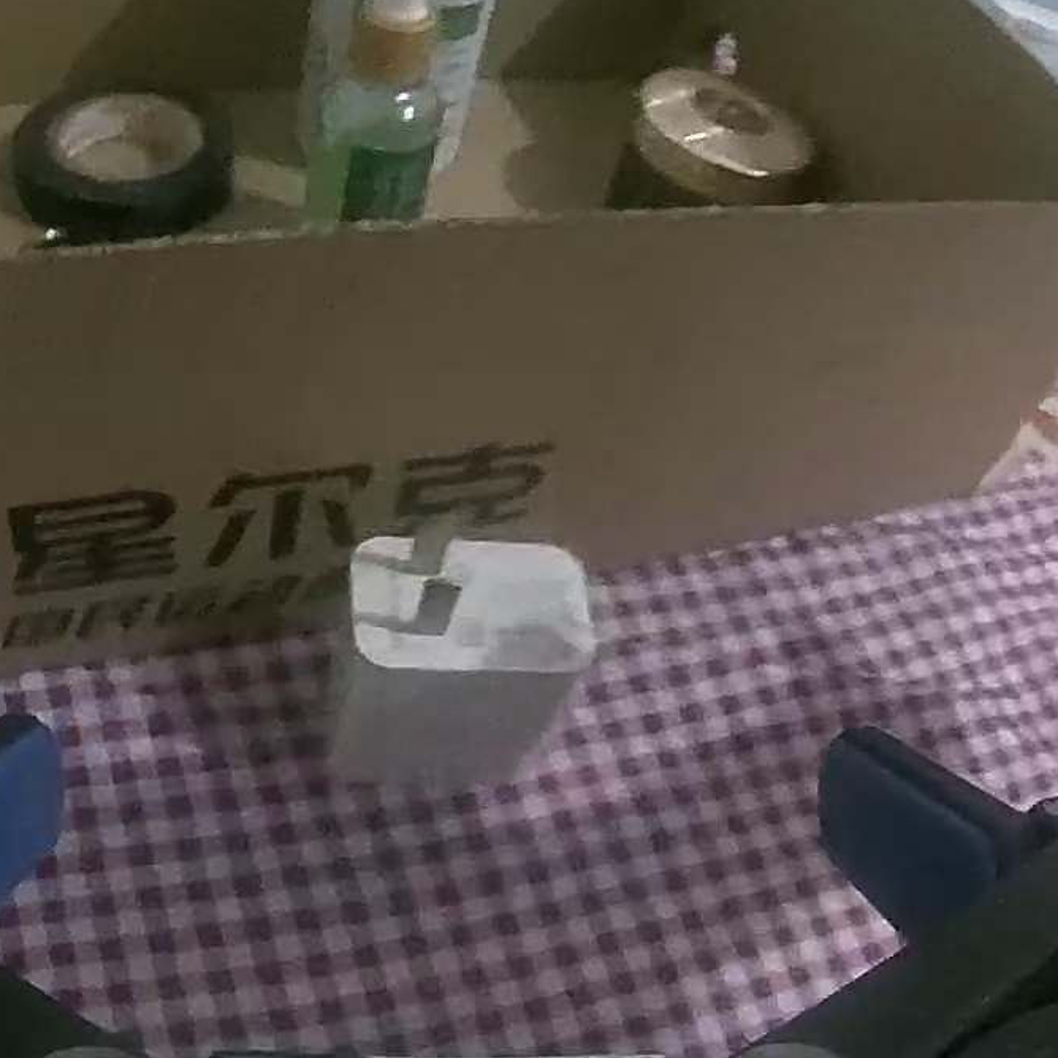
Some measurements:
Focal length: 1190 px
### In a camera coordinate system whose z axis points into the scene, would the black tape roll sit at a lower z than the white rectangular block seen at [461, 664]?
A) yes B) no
B)

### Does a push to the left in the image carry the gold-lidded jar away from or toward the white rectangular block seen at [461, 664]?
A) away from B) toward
B)

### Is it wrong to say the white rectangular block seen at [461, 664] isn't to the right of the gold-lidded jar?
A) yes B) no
B)

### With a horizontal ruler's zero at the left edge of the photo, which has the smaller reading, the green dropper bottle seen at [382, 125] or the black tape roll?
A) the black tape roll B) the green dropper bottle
A)

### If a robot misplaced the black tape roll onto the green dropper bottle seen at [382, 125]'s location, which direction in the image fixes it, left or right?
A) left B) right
A)

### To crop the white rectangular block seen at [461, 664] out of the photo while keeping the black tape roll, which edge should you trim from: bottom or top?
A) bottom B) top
A)

